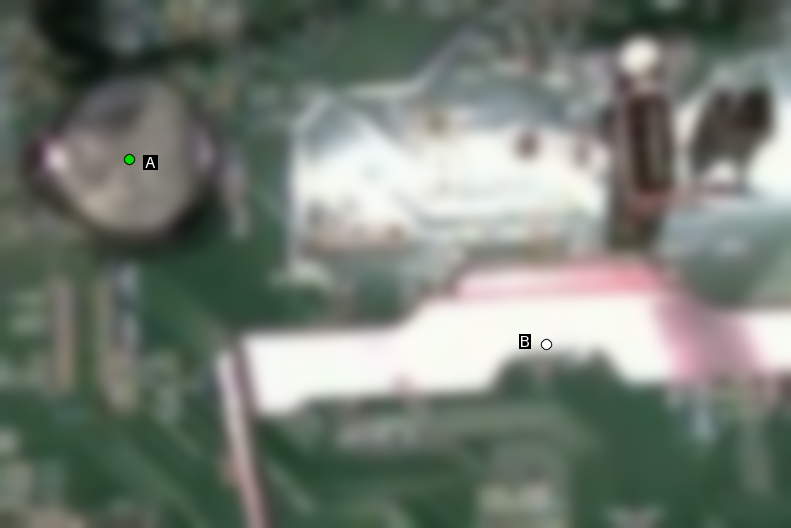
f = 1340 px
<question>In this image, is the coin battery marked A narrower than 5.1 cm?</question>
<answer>yes</answer>
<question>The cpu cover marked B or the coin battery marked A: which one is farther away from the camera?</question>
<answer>the coin battery</answer>
